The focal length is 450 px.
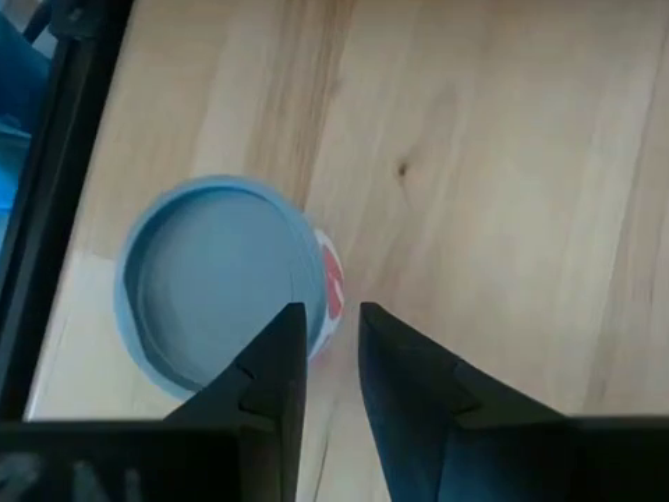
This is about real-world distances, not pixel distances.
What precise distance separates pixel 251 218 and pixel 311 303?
0.091ft

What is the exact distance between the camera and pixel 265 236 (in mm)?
118

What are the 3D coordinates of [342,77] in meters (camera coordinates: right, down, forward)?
(0.002, -0.060, 0.158)

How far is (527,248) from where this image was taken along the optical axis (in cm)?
14.0

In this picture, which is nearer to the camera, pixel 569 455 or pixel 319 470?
pixel 569 455

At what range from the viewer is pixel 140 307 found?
124mm

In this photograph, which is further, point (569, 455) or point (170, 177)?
point (170, 177)

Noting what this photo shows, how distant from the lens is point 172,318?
0.123m

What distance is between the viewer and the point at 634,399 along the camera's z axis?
13.0 cm

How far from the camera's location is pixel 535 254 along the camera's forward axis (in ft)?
0.456

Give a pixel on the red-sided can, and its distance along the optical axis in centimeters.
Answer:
(318,285), 11.4 centimeters

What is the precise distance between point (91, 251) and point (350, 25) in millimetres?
130

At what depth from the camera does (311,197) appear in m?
0.155

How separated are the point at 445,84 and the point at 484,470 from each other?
0.421ft

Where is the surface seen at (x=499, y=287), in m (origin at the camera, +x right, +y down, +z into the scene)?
(0.049, 0.011, 0.140)

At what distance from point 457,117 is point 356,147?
1.32 inches

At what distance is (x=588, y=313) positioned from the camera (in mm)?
135

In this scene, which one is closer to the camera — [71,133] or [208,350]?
[208,350]
